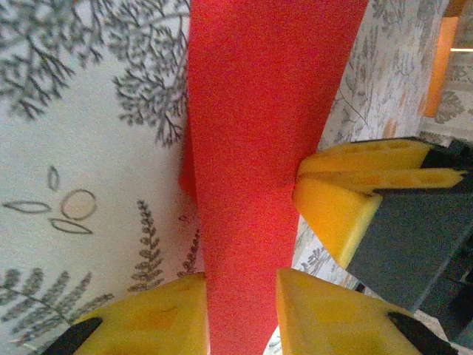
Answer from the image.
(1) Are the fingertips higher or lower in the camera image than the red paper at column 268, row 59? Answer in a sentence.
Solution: The fingertips are lower in the camera image.
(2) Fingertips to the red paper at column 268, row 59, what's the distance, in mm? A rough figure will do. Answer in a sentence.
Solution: The gap from the gripper tips to the red paper at column 268, row 59 is around 75mm.
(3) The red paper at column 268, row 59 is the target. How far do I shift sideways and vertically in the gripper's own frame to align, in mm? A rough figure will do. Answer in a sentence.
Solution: Aligning the claw with the red paper at column 268, row 59 in the gripper's own frame takes 8mm right and 65mm up.
